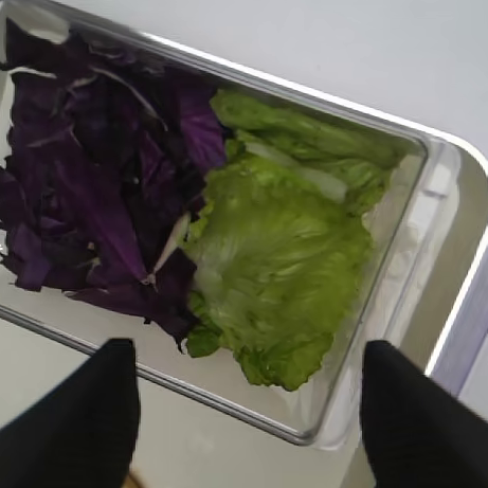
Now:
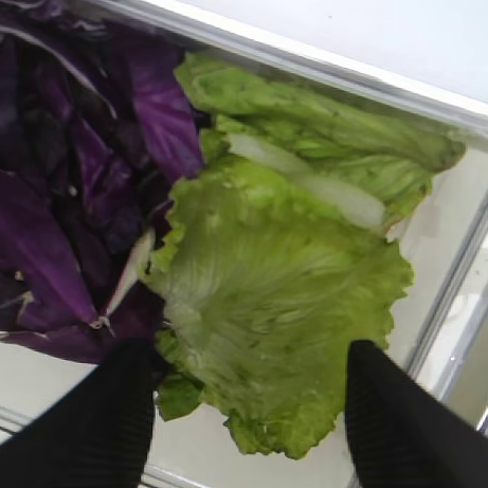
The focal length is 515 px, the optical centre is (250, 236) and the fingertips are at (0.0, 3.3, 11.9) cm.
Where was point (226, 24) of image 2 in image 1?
[245, 70]
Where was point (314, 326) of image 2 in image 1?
[304, 283]
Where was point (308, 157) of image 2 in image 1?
[299, 158]
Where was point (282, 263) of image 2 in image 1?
[280, 231]
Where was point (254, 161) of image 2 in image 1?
[262, 157]
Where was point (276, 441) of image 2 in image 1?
[276, 375]
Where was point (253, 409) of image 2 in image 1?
[258, 344]
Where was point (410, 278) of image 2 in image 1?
[371, 245]
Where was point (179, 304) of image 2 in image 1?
[206, 268]
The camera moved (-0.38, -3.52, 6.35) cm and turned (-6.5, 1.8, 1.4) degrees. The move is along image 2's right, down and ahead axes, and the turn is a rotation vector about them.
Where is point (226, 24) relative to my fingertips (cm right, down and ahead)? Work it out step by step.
Match in image 1: (245, 70)
Lens distortion: small
Without the rotation = (245, 70) rotated by (6.5, -1.8, -1.4) degrees = (223, 3)
Disparity in y = 3 - 24 = -21 px
Pixels from centre = 3 - 236 = -233 px
Depth = (focal length * move down - pixels from centre * move ahead) / disparity = (515 * (-3.52) - (-233) * 6.35) / (-21) = (-1812.8 - (-1479.55)) / (-21) = -333.25 / (-21) = 15.9 cm
Right of the camera = (x - centre x) * depth / focal length = (226 - 250) * 15.9 / 515 = -0.7 cm
Down from the camera = (y - centre y) * depth / focal length = (24 - 236) * 15.9 / 515 = -6.5 cm
Offset = (right, down, depth) - fingertips = (-0.7, -6.5, 15.9) - (0.0, 3.3, 11.9) = (-0.7, -9.8, 4.0) cm
Would closing now pinch that exact spot? no
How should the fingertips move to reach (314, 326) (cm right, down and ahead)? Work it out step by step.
Match in image 1: (304, 283)
Lens distortion: small
Without the rotation = (304, 283) rotated by (6.5, -1.8, -1.4) degrees = (288, 223)
Disparity in y = 223 - 326 = -103 px
Pixels from centre = 223 - 236 = -13 px
Depth = (focal length * move down - pixels from centre * move ahead) / disparity = (515 * (-3.52) - (-13) * 6.35) / (-103) = (-1812.8 - (-82.55)) / (-103) = -1730.25 / (-103) = 16.8 cm
Right of the camera = (x - centre x) * depth / focal length = (314 - 250) * 16.8 / 515 = 2.1 cm
Down from the camera = (y - centre y) * depth / focal length = (326 - 236) * 16.8 / 515 = 2.9 cm
Offset = (right, down, depth) - fingertips = (2.1, 2.9, 16.8) - (0.0, 3.3, 11.9) = (2.1, -0.4, 4.9) cm
Would closing now pinch that exact spot? no
